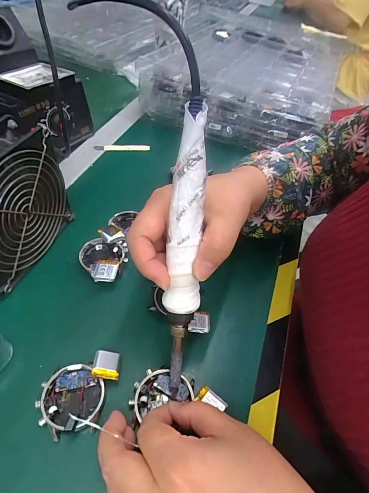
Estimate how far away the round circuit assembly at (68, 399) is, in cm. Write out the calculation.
Endpoints: (58, 370), (57, 441)
Real size: about 5.5 cm
Size in pixels = sqrt((58 - 57)^2 + (441 - 370)^2) = 71 px
Focal length: about 290 px
Depth = focal length * real size / size in pixels = 290 * 5.5 / 71 = 22.5 cm
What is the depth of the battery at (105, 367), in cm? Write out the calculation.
Endpoints: (105, 350), (105, 379)
Real size: about 2.4 cm
Size in pixels = 379 - 350 = 29 px
Depth = focal length * real size / size in pixels = 290 * 2.4 / 29 = 24.0 cm
